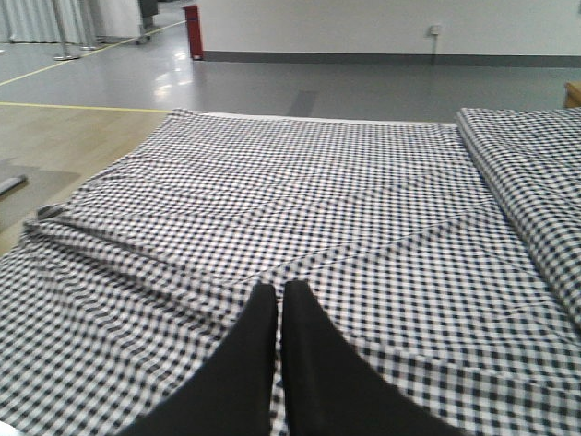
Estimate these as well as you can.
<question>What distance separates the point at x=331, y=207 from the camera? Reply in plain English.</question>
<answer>Maybe 107.6 cm.</answer>
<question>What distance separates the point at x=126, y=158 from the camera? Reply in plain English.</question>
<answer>Maybe 135.4 cm.</answer>
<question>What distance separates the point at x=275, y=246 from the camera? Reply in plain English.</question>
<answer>Maybe 93.6 cm.</answer>
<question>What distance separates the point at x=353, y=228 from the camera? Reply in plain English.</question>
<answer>Maybe 99.6 cm.</answer>
